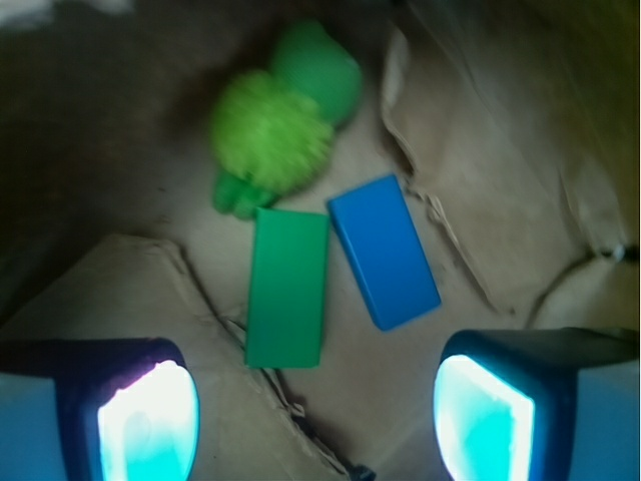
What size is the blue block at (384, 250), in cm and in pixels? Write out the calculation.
Real span: about 5.7 cm
Edge pixels: (359, 188), (412, 318)
Span in the image = sqrt((412 - 359)^2 + (318 - 188)^2) = 140 px
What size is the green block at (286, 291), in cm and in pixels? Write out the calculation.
Real span: about 6.0 cm
Edge pixels: (282, 368), (292, 212)
Span in the image = sqrt((292 - 282)^2 + (368 - 212)^2) = 156 px
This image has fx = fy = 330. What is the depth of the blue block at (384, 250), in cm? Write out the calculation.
Distance from the camera = focal length * real span / span in the image = 330 * 5.7 / 140 = 13.4 cm
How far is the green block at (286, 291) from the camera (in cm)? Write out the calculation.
Distance from the camera = focal length * real span / span in the image = 330 * 6.0 / 156 = 12.7 cm
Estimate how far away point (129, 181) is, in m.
0.132
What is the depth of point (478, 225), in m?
0.146
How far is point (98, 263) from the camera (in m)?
0.134
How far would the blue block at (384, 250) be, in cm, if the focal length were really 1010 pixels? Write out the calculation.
Distance from the camera = focal length * real span / span in the image = 1010 * 5.7 / 140 = 41.1 cm
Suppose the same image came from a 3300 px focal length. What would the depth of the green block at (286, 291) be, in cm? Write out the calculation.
Distance from the camera = focal length * real span / span in the image = 3300 * 6.0 / 156 = 126.9 cm
